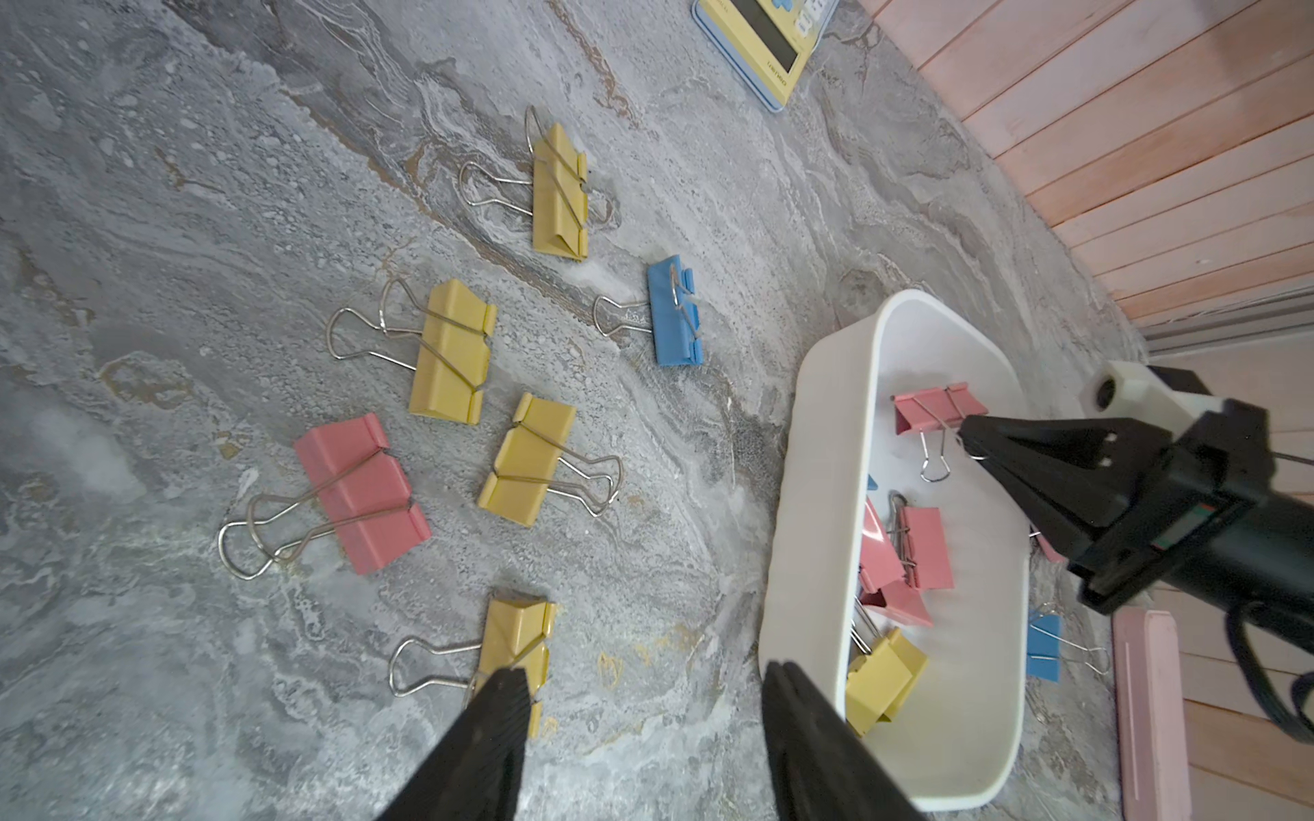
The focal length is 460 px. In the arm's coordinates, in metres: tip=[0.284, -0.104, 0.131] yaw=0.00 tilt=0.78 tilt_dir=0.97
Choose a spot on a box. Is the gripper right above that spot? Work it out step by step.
Box: pixel (803, 498)
Spot straight below the gripper: (510, 585)
Offset right in the image ≈ 0.147 m
Offset up in the image ≈ 0.033 m
Image right, in the arm's axes = (cos(yaw), sin(yaw)) = (cos(0.00), sin(0.00)) = (1.000, 0.000)
Image up, in the arm's axes = (-sin(yaw), cos(yaw)) = (0.000, 1.000)
Move = offset right × image right + offset up × image up = 0.147 × (1.000, 0.000) + 0.033 × (0.000, 1.000) = (0.147, 0.033) m
Target = tip + move = (0.284, -0.104) + (0.147, 0.033) = (0.431, -0.071) m
Length of the move = √(0.147² + 0.033²) = 0.151 m
Lined up (within 0.02 m)? 0.151 ≥ 0.02, so no
